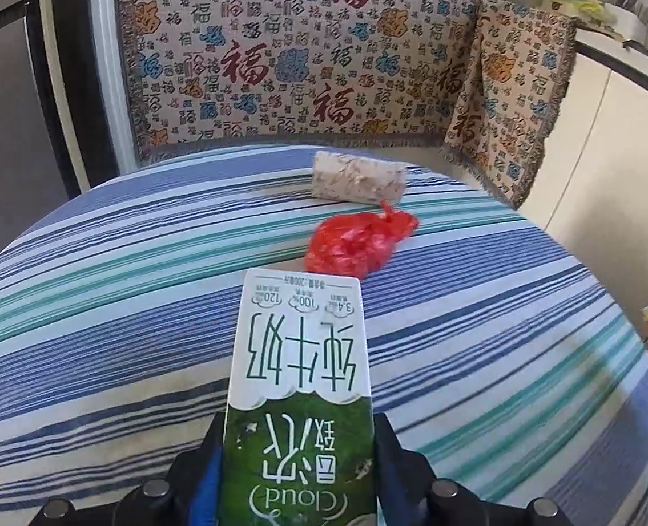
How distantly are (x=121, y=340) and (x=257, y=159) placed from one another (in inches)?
10.23

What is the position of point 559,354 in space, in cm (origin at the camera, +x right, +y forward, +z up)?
(18.7, 22.4, -6.2)

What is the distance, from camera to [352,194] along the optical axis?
1.004ft

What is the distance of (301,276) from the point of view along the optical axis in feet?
0.44

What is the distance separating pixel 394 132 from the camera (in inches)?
40.72

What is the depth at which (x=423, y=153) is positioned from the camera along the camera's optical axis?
1.12m

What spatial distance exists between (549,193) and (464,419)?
0.88 meters

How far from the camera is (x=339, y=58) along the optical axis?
0.83m

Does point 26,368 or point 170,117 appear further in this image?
point 170,117

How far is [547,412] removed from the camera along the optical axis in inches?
7.28

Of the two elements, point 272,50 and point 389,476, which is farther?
point 272,50

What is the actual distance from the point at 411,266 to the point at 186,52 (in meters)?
0.79

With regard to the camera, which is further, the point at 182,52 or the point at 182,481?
the point at 182,52

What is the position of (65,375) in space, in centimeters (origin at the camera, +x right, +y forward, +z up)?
(-15.8, 16.4, -6.2)

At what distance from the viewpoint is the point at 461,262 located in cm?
28.5

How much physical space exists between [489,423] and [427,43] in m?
1.01

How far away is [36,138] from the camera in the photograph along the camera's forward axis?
0.63m

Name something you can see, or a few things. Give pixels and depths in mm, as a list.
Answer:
- crumpled red plastic bag [360, 242]: 236 mm
- striped tablecloth [76, 333]: 188 mm
- rolled pale wrapper [357, 176]: 293 mm
